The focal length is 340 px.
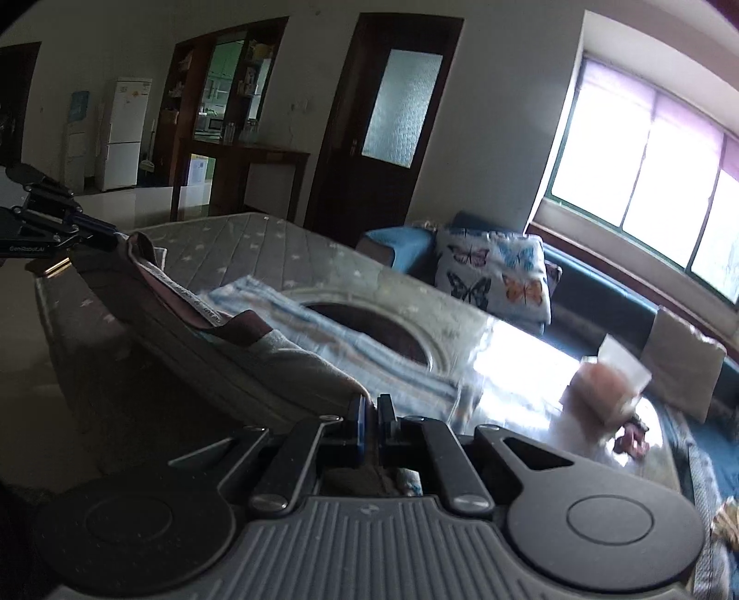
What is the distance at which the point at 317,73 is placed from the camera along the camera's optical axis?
2220 millimetres

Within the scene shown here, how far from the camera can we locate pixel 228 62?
3221mm

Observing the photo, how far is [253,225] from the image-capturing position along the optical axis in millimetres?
852

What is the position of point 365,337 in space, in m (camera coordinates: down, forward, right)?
(0.024, 0.509, -0.005)

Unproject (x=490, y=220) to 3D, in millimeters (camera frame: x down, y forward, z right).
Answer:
(-613, 1962, 745)

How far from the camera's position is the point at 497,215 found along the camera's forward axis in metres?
1.93

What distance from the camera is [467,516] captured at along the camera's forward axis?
0.06 meters

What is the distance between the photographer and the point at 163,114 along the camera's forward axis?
3.37 m

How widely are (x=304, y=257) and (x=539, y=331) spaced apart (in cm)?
128.2

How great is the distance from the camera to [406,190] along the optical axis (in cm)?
218.8

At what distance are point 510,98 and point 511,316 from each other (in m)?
1.35

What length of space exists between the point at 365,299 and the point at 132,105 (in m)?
4.25

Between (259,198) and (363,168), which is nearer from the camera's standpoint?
(363,168)

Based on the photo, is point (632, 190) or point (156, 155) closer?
point (632, 190)

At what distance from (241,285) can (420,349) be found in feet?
1.01

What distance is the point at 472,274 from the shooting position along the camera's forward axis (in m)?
1.59

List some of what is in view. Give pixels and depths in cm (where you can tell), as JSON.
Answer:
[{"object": "light blue striped cloth", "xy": [351, 346], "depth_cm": 47.9}, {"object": "dark door", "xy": [384, 120], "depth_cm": 240.2}, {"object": "garment", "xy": [226, 347]}]

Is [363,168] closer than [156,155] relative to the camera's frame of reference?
Yes
